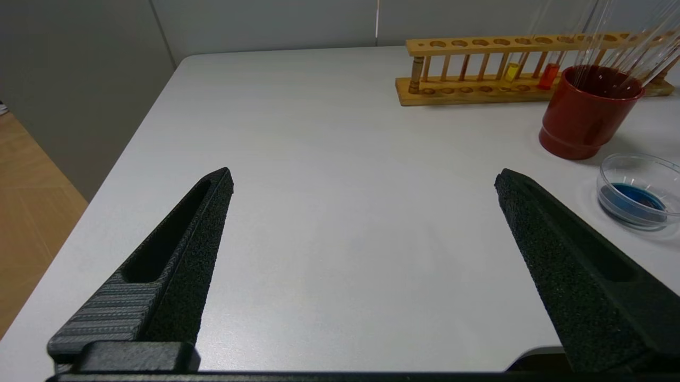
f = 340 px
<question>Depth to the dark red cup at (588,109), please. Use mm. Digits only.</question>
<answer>379</answer>
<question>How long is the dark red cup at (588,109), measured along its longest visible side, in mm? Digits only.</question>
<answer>114</answer>
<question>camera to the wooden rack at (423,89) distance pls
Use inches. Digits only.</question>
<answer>21.0</answer>
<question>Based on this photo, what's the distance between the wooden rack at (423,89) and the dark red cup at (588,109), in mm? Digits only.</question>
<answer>223</answer>
